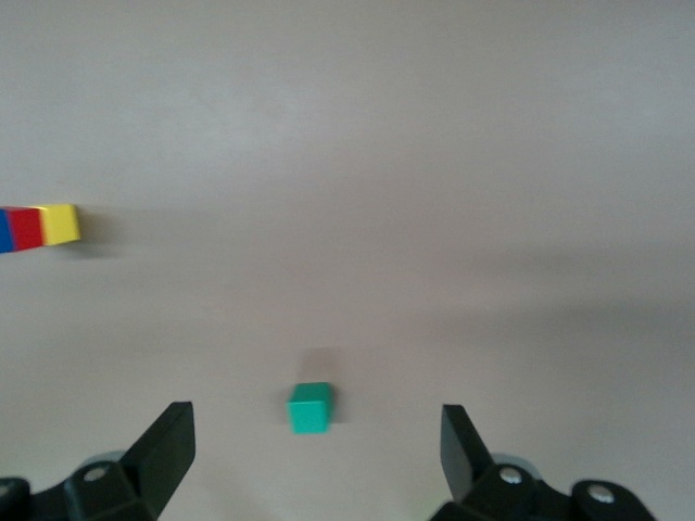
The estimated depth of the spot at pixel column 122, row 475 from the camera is 10.9 cm.
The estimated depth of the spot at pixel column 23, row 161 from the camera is 56.3 cm.
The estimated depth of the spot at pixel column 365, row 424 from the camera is 59.8 cm.
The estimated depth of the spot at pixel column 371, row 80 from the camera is 49.4 cm.
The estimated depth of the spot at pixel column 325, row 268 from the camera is 55.2 cm.
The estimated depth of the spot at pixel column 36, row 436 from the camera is 66.4 cm.
